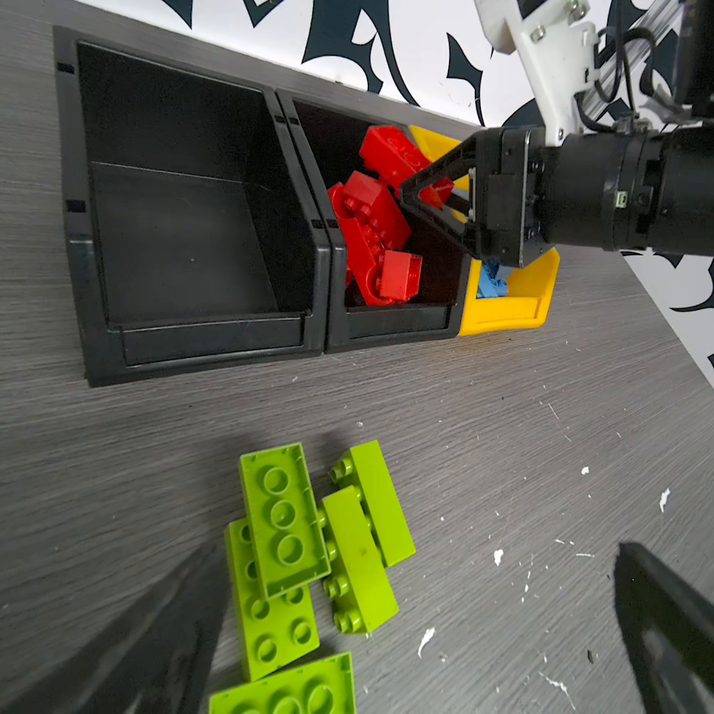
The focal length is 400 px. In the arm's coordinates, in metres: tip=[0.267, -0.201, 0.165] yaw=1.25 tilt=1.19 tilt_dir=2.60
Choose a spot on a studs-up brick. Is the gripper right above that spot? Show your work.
Studs-up brick: at (276, 623)
Going straight down, the gripper lands at: (274, 626)
Gap right in the image: about 0.001 m
Gap up in the image: about 0.001 m
Image right, in the arm's axes = (cos(yaw), sin(yaw)) = (cos(1.25), sin(1.25)) = (0.315, 0.949)
Image up, in the arm's axes = (-sin(yaw), cos(yaw)) = (-0.949, 0.315)
Move = gap right * image right + gap up * image up = 0.001 * (0.315, 0.949) + 0.001 * (-0.949, 0.315) = (-0.001, 0.001) m
Target = tip + move = (0.267, -0.201) + (-0.001, 0.001) = (0.266, -0.200) m
Length of the move = sqrt((-0.001)^2 + 0.001^2) = 0.001 m
Lined up (within 0.02 m)? 0.001 < 0.02, so yes
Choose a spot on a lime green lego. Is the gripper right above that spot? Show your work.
Lime green lego: at (288, 546)
Going straight down, the gripper lands at: (274, 626)
Gap right in the image: about -0.001 m
Gap up in the image: about 0.030 m
Image right, in the arm's axes = (cos(yaw), sin(yaw)) = (cos(1.25), sin(1.25)) = (0.315, 0.949)
Image up, in the arm's axes = (-sin(yaw), cos(yaw)) = (-0.949, 0.315)
Move = gap right * image right + gap up * image up = -0.001 * (0.315, 0.949) + 0.030 * (-0.949, 0.315) = (-0.029, 0.009) m
Target = tip + move = (0.267, -0.201) + (-0.029, 0.009) = (0.238, -0.192) m
Length of the move = sqrt((-0.029)^2 + 0.009^2) = 0.030 m
Lined up (within 0.02 m)? 0.030 >= 0.02, so no
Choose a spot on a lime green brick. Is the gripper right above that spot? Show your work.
Lime green brick: at (360, 591)
Going straight down, the gripper lands at: (274, 626)
Gap right in the image: about 0.037 m
Gap up in the image: about 0.015 m
Image right, in the arm's axes = (cos(yaw), sin(yaw)) = (cos(1.25), sin(1.25)) = (0.315, 0.949)
Image up, in the arm's axes = (-sin(yaw), cos(yaw)) = (-0.949, 0.315)
Move = gap right * image right + gap up * image up = 0.037 * (0.315, 0.949) + 0.015 * (-0.949, 0.315) = (-0.003, 0.040) m
Target = tip + move = (0.267, -0.201) + (-0.003, 0.040) = (0.264, -0.161) m
Length of the move = sqrt((-0.003)^2 + 0.040^2) = 0.040 m
Lined up (within 0.02 m)? 0.040 >= 0.02, so no
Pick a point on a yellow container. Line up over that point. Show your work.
Yellow container: at (518, 310)
Going straight down, the gripper lands at: (274, 626)
Gap right in the image: about 0.174 m
Gap up in the image: about 0.236 m
Image right, in the arm's axes = (cos(yaw), sin(yaw)) = (cos(1.25), sin(1.25)) = (0.315, 0.949)
Image up, in the arm's axes = (-sin(yaw), cos(yaw)) = (-0.949, 0.315)
Move = gap right * image right + gap up * image up = 0.174 * (0.315, 0.949) + 0.236 * (-0.949, 0.315) = (-0.169, 0.239) m
Target = tip + move = (0.267, -0.201) + (-0.169, 0.239) = (0.098, 0.038) m
Length of the move = sqrt((-0.169)^2 + 0.239^2) = 0.293 m
Lined up before the move (within 0.02 m)? 0.293 >= 0.02, so no
